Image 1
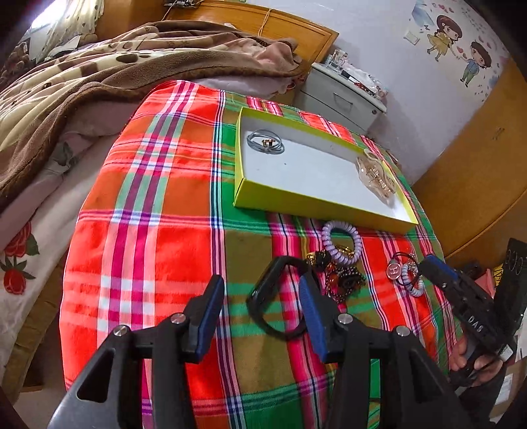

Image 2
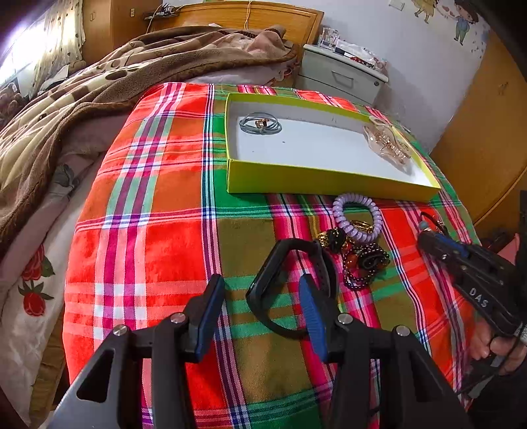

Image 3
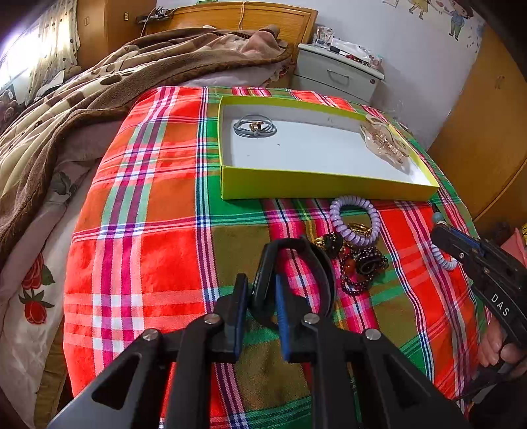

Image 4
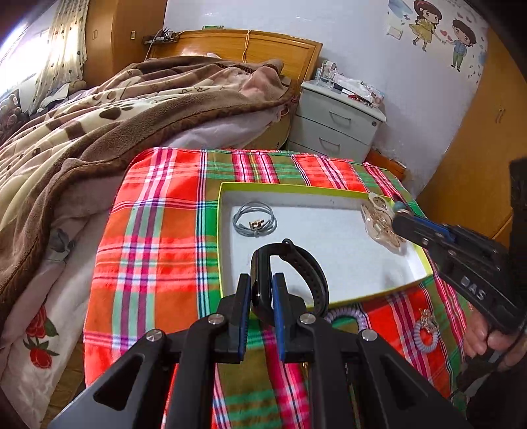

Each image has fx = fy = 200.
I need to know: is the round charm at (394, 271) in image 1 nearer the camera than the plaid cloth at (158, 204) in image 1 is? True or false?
false
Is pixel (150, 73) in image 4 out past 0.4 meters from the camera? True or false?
true
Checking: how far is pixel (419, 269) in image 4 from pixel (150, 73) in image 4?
I get 1.346 meters.
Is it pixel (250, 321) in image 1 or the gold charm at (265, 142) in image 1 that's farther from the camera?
The gold charm at (265, 142) in image 1 sits farther back.
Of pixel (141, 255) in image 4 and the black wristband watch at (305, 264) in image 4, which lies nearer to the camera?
Should be the black wristband watch at (305, 264) in image 4.
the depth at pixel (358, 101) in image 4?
That's 0.722 meters.
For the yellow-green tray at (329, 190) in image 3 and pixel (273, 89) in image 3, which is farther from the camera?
Farther: pixel (273, 89) in image 3
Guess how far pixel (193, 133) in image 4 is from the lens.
Estimated at 0.422 meters.
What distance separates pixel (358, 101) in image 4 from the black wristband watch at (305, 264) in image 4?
It's about 0.937 meters.
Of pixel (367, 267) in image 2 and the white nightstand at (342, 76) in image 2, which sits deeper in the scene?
The white nightstand at (342, 76) in image 2 is further away.
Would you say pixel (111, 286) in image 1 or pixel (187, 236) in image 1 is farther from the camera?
The farther one is pixel (187, 236) in image 1.
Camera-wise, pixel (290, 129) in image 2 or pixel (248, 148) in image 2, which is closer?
That's pixel (248, 148) in image 2.
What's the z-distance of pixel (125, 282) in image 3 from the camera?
I'd say 0.111 meters.
